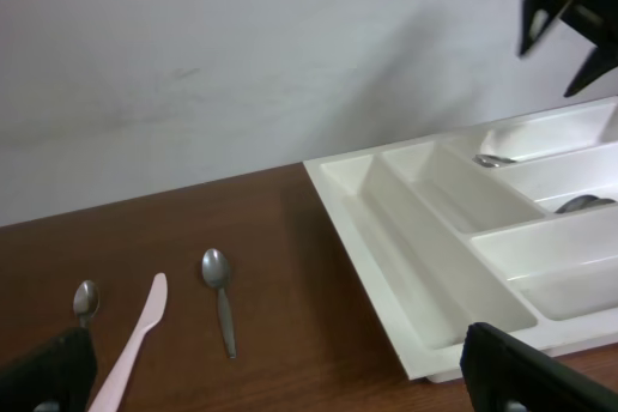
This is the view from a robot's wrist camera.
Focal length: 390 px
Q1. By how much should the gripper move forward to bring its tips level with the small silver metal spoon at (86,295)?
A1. Around 9.8 in to go.

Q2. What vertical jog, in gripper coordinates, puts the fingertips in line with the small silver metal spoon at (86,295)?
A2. Move the gripper 7.3 in down.

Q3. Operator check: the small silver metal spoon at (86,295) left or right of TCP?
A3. Confirmed: left.

